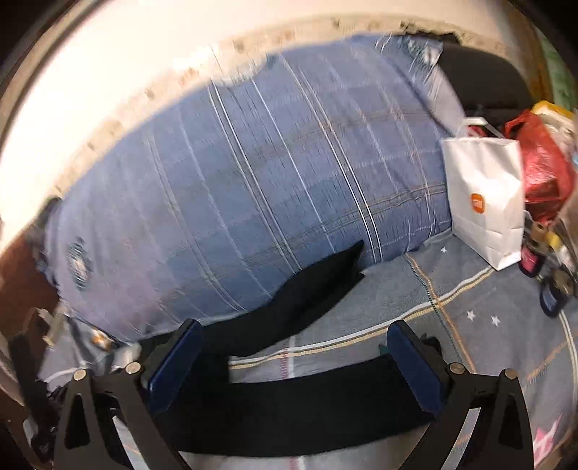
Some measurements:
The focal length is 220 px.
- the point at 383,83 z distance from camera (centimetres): 29
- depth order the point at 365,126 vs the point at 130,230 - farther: point at 130,230
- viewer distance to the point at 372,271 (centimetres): 40
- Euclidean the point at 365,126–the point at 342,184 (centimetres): 12
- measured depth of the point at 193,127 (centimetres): 32
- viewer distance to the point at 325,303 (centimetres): 36
